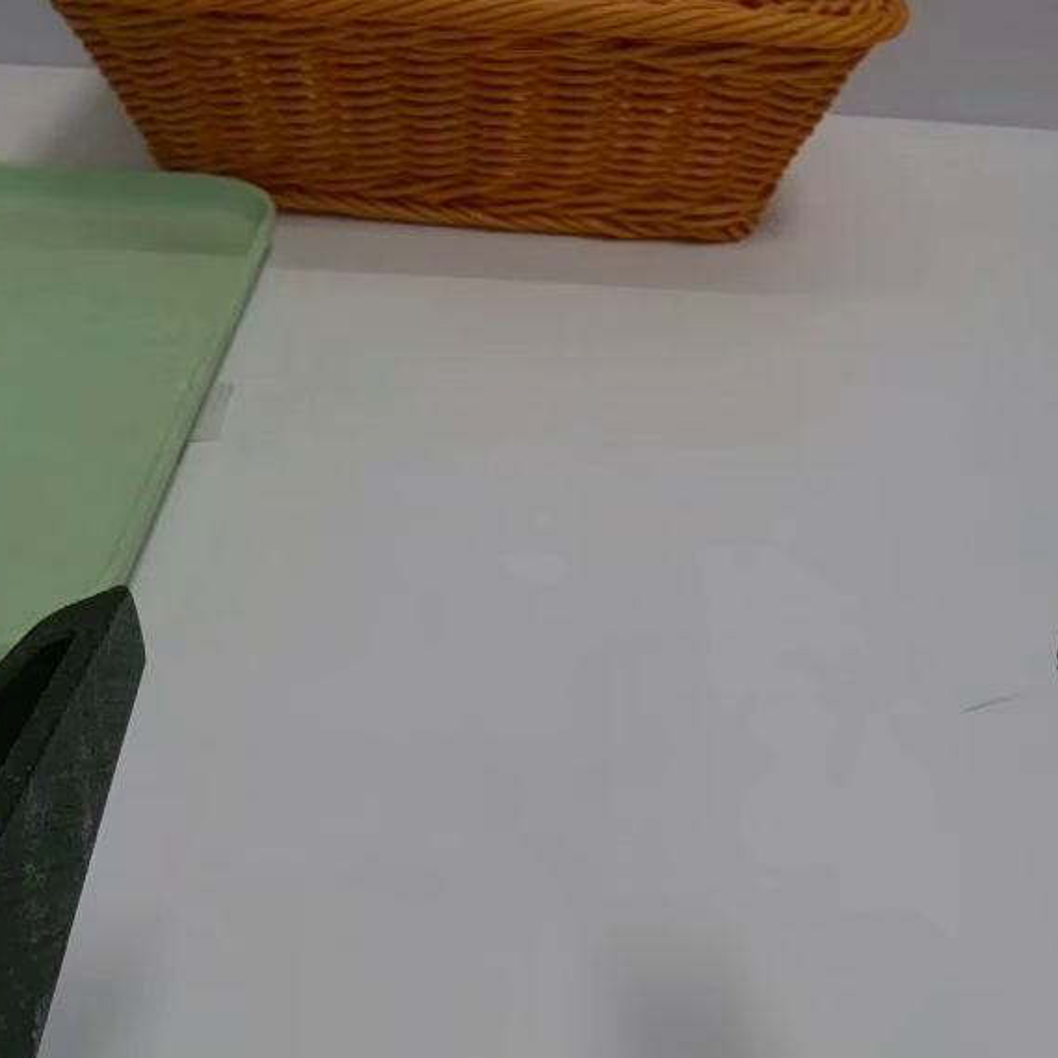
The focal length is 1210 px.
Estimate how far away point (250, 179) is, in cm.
44.2
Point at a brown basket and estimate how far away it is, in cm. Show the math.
Position in the image: (603, 118)
Edges: (132, 119), (817, 119)
Span in pixels = 817 - 132 = 685 px
Actual span ≈ 23.7 cm
Distance from the camera = focal length · actual span / span in pixels = 1210 · 23.7 / 685 = 41.9 cm
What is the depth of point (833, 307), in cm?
41.2
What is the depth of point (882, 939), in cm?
22.2
